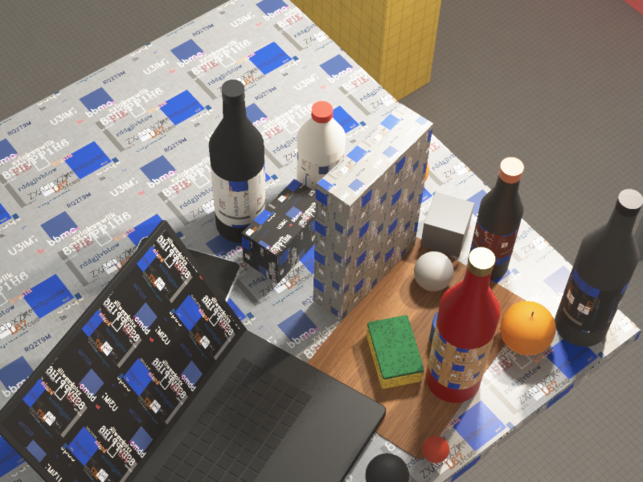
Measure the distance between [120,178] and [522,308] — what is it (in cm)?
64.2

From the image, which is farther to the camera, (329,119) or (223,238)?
(223,238)

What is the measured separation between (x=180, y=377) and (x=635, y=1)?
2.108m

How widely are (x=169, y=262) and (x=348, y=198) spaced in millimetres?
265

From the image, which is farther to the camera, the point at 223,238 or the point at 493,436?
the point at 223,238

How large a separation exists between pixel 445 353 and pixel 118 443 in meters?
0.433

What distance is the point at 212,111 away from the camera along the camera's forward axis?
75.22 inches

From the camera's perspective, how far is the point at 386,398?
1629 millimetres

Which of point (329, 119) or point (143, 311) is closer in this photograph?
point (143, 311)

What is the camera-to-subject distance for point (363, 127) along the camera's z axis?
1898 mm

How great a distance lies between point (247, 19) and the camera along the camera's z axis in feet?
6.644

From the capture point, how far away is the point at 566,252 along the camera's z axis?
2799mm

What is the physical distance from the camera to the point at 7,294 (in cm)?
171.1

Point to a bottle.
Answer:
(236, 165)

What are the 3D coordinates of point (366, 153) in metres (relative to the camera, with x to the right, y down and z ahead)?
(0.056, -0.110, 1.509)

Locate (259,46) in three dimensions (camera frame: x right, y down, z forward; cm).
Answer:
(-10.4, -32.5, 199.2)

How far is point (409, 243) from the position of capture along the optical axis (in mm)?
1744

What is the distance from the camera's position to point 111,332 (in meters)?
1.506
